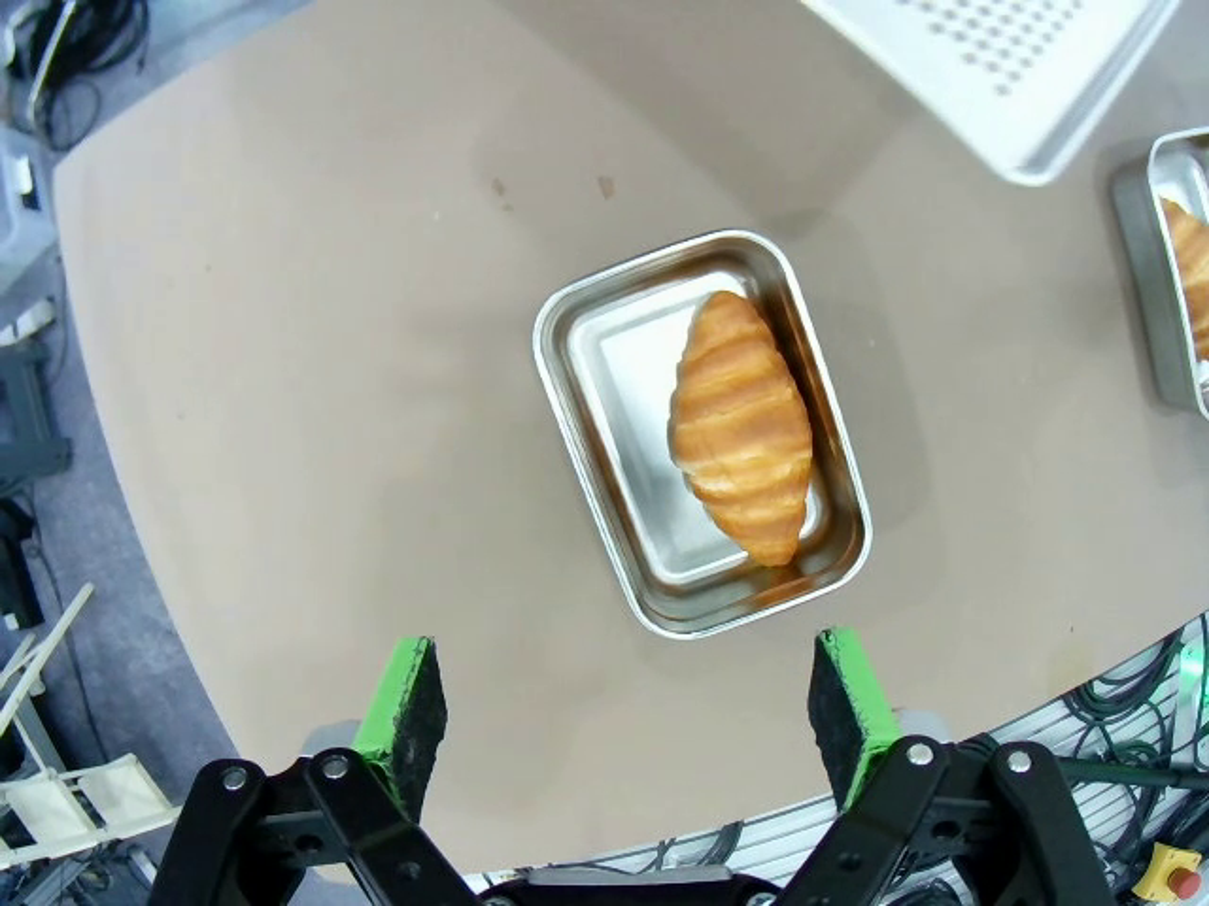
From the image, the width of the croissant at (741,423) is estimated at 7.0 centimeters.
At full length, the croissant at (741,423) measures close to 12.7 centimeters.
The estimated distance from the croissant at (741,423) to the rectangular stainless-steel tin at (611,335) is 8.8 centimeters.
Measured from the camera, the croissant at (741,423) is 32.8 centimeters away.
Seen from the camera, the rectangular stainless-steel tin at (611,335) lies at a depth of 36.4 centimeters.
